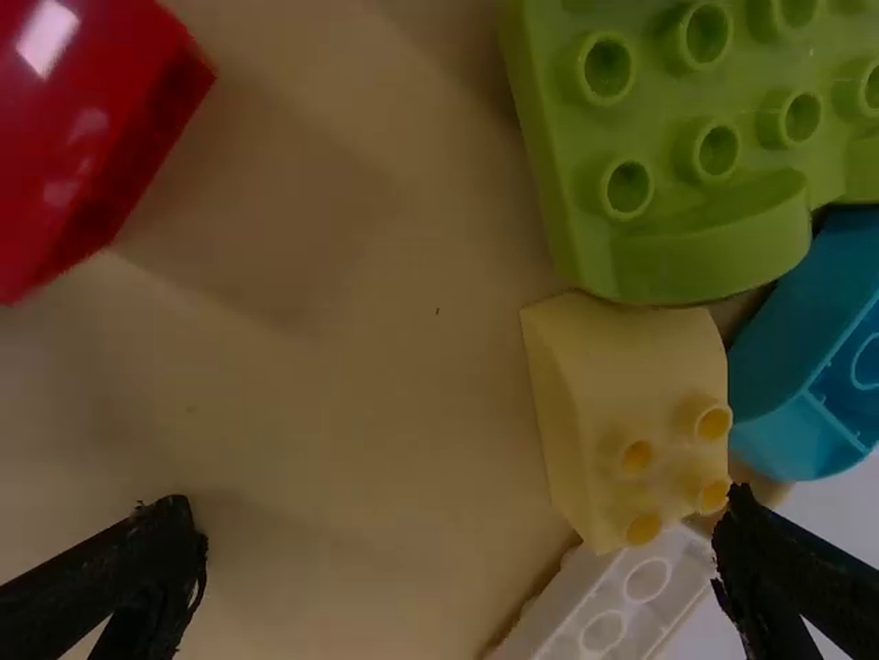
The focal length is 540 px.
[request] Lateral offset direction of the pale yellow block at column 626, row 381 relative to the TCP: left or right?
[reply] right
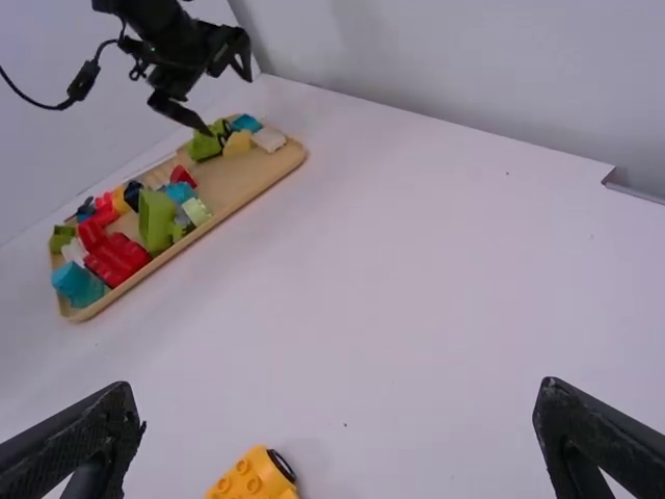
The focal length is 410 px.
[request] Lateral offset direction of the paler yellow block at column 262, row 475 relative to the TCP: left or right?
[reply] left
